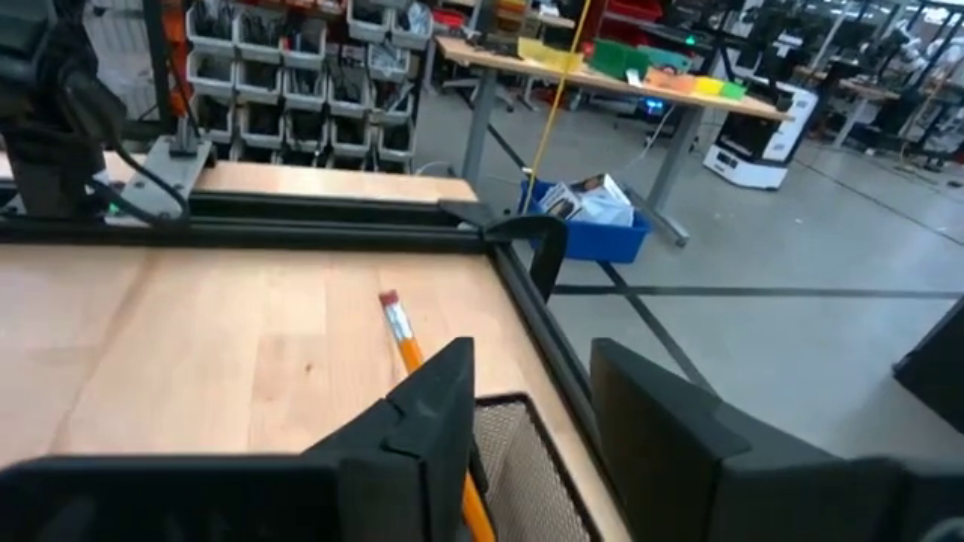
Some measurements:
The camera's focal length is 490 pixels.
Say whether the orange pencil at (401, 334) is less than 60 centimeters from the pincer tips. yes
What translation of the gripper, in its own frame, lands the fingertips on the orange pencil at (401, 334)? left 7.5 centimeters, then down 11.9 centimeters, then forward 23.6 centimeters
